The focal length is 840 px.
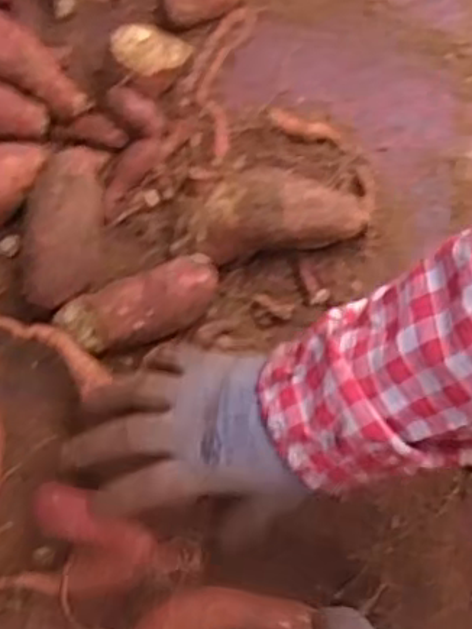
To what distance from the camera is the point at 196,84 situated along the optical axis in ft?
2.07

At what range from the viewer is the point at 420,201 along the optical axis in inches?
24.77

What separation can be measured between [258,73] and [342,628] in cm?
41.1

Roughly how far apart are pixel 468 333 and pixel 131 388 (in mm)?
201

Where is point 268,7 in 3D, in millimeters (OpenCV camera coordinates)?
(23, -229, 671)

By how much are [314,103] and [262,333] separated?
0.18 meters

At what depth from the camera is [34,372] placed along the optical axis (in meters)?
0.60

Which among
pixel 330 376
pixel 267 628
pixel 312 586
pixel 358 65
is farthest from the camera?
pixel 358 65

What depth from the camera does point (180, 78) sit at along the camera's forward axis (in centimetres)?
63.6

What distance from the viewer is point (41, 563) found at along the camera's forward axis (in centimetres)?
54.1

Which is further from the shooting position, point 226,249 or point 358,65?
point 358,65

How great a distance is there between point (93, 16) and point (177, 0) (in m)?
0.07

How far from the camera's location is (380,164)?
63.6 cm

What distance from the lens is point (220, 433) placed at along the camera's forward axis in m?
0.46

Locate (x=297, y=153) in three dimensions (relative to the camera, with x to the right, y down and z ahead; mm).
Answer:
(44, -115, 636)

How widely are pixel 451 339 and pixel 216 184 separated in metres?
0.26

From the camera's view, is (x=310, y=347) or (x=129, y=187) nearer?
(x=310, y=347)

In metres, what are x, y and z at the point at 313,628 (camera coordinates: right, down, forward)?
(0.046, 0.184, 0.476)

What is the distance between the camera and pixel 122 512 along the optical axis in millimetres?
486

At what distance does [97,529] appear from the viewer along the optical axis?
0.49 metres

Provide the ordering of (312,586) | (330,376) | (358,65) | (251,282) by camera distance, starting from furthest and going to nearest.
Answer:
1. (358,65)
2. (251,282)
3. (312,586)
4. (330,376)

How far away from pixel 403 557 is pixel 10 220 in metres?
0.36

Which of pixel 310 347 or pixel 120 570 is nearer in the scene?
pixel 310 347
